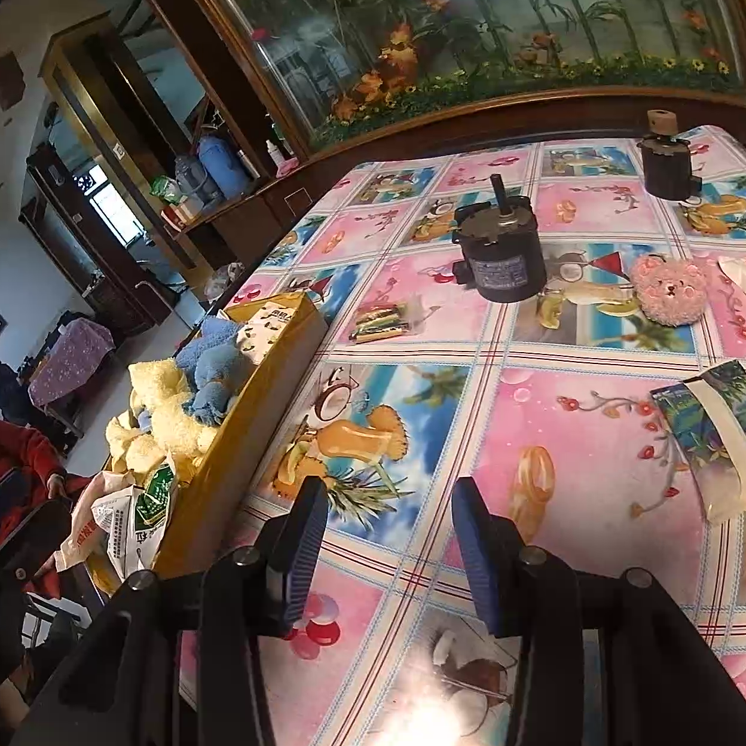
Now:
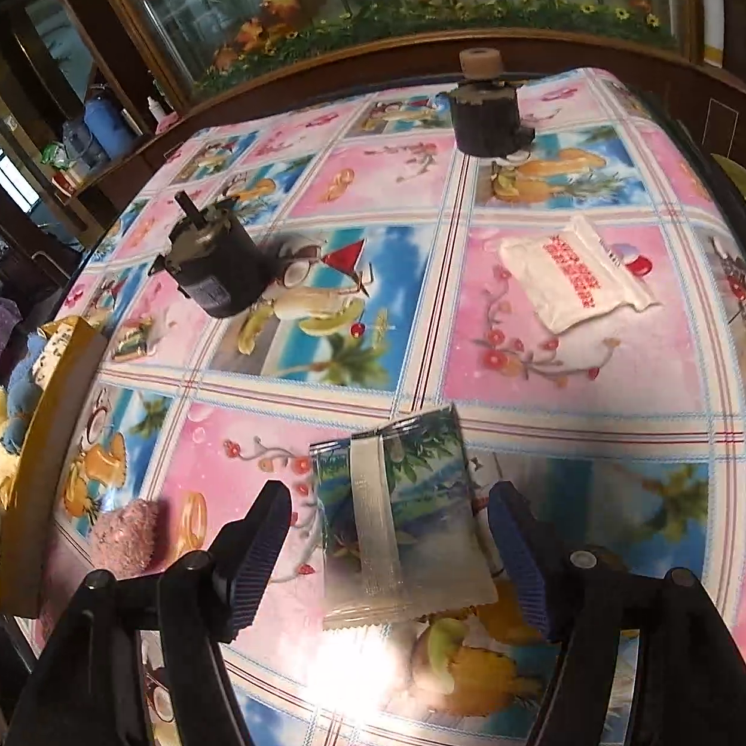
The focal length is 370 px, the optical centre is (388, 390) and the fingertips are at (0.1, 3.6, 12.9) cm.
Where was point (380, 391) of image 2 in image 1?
[684, 353]
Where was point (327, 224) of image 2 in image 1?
[576, 239]
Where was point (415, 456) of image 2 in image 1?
[733, 387]
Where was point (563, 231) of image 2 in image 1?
out of view
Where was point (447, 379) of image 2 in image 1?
[724, 345]
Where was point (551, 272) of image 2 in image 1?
out of view
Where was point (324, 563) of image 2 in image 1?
[696, 476]
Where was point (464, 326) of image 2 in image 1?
[719, 313]
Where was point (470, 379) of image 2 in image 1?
[737, 345]
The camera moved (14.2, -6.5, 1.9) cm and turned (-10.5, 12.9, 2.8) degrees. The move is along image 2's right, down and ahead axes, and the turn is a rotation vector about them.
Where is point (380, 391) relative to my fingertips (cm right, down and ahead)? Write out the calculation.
Match in image 1: (684, 353)
Lens distortion: too large to triangulate
Depth by eye ≈ 18.1 cm
Right of the camera = (x - centre x) · depth / focal length = (380 - 388) · 18.1 / 370 = -0.4 cm
Down from the camera = (y - centre y) · depth / focal length = (391 - 390) · 18.1 / 370 = 0.0 cm
From the fingertips = (right, down, depth) - fingertips = (-0.4, 0.0, 18.1) - (0.1, 3.6, 12.9) = (-0.5, -3.6, 5.2) cm
If I closed now, would that point be between the fingertips? no
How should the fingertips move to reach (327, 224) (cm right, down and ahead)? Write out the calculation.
Match in image 1: (576, 239)
Lens distortion: too large to triangulate
Depth by eye ≈ 25.7 cm
Right of the camera ≈ -4.6 cm
Down from the camera ≈ -12.6 cm
From the fingertips = (right, down, depth) - fingertips = (-4.6, -12.6, 25.7) - (0.1, 3.6, 12.9) = (-4.7, -16.2, 12.8) cm
If I closed now, would that point be between the fingertips? no
